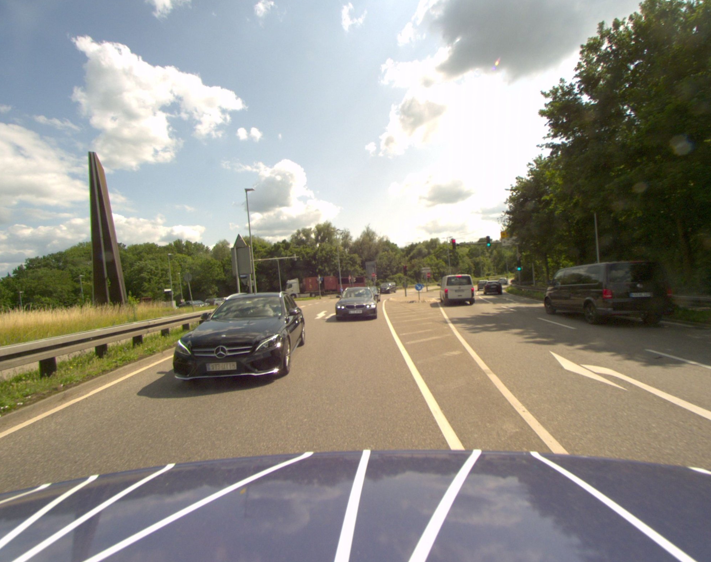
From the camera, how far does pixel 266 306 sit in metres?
7.07

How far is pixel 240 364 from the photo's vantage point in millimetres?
5114

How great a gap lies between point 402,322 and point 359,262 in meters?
66.5

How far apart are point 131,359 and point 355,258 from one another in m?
71.0

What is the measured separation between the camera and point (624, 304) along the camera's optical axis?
845 centimetres

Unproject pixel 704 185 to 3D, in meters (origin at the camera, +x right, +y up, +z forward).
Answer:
(11.00, 3.00, 9.93)

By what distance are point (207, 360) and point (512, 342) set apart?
714 centimetres

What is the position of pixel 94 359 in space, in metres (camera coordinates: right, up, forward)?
(-5.34, -1.62, 6.89)

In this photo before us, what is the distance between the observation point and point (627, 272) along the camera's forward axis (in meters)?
8.53

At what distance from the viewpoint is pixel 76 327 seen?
15045 millimetres

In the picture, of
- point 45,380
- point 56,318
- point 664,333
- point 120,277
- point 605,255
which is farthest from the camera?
point 120,277

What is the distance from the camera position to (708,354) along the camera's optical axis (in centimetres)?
639

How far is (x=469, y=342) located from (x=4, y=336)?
1568cm

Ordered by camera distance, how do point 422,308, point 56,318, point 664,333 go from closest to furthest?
point 664,333, point 56,318, point 422,308

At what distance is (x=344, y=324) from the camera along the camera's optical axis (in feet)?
44.6

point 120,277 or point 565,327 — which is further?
point 120,277

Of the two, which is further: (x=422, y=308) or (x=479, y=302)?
(x=479, y=302)

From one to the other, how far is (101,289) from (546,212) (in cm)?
3283

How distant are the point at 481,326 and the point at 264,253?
70.2 m

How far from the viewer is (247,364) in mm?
5118

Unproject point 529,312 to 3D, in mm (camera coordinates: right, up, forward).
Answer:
(8590, -1530, 15680)

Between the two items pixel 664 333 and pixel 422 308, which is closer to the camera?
pixel 664 333

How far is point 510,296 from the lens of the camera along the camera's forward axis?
98.2 feet
